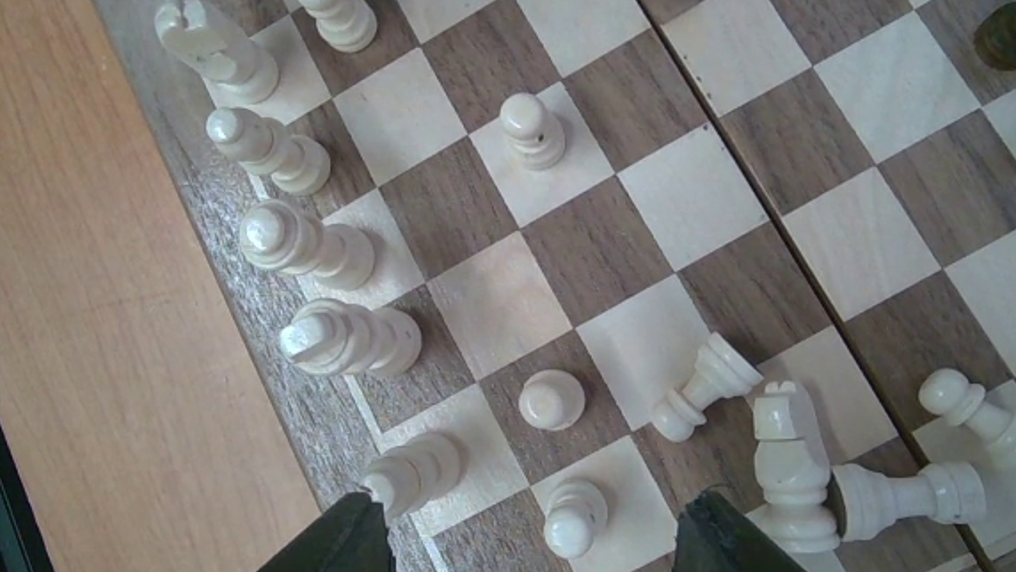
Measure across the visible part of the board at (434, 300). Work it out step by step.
Actual span ~ 14.5 cm
Opposite edges: (269, 391), (730, 139)
Span in the image = sqrt((730 - 269)**2 + (391 - 139)**2) = 525 px
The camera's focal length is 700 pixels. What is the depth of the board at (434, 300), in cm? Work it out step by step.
Distance = focal length * actual span / span in the image = 700 * 14.5 / 525 = 19.3 cm
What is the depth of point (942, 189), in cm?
17.4
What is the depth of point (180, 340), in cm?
22.8
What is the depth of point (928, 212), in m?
0.174
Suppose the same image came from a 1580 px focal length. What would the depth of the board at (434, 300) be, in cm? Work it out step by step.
Distance = focal length * actual span / span in the image = 1580 * 14.5 / 525 = 43.6 cm
